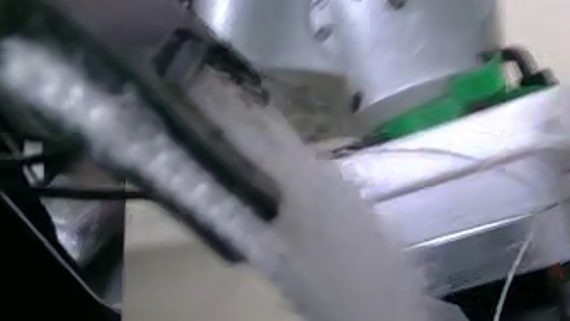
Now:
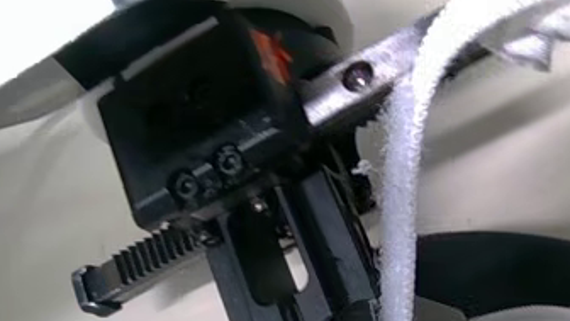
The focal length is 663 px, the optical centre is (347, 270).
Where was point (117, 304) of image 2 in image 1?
out of view
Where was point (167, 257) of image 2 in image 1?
out of view
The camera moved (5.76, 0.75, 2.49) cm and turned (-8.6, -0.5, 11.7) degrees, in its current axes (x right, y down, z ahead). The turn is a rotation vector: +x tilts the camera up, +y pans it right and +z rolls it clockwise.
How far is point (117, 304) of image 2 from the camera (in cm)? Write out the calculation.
Match in image 1: out of view, so can't triangulate
Depth by eye ≈ 18.5 cm
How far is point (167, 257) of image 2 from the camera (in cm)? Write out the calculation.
Match in image 1: out of view, so can't triangulate
Depth by eye ≈ 17.6 cm
